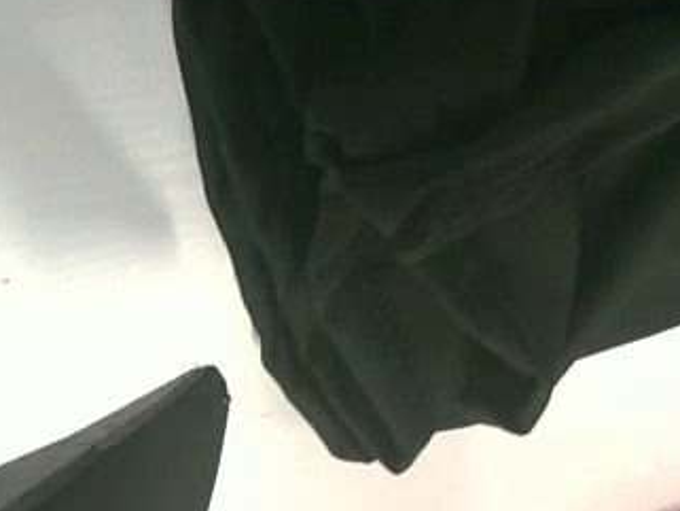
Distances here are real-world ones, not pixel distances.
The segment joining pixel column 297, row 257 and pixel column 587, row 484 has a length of 24.9 cm.
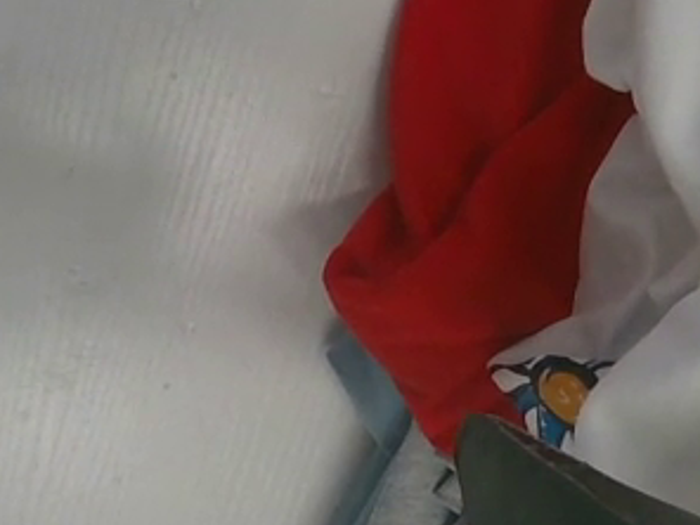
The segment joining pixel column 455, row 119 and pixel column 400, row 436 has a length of 9.3 cm.
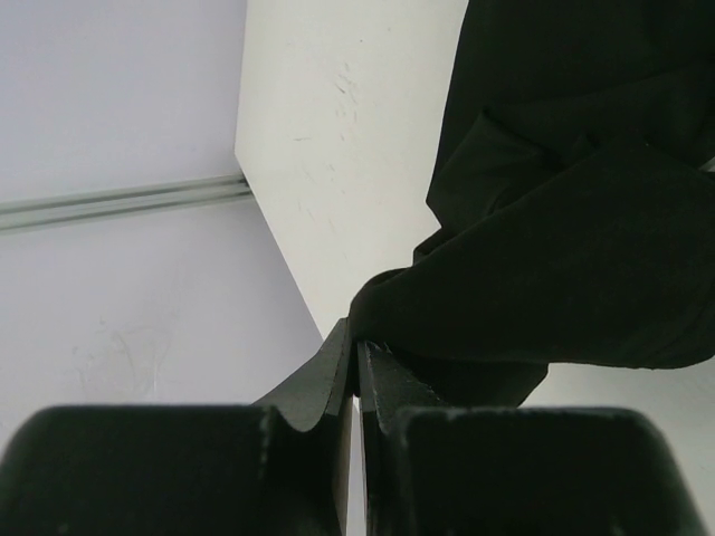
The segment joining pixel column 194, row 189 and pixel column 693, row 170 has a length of 64.0 cm.
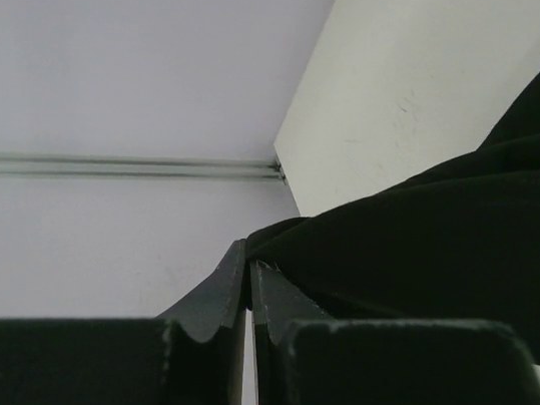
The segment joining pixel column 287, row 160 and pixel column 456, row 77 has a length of 36.5 cm.
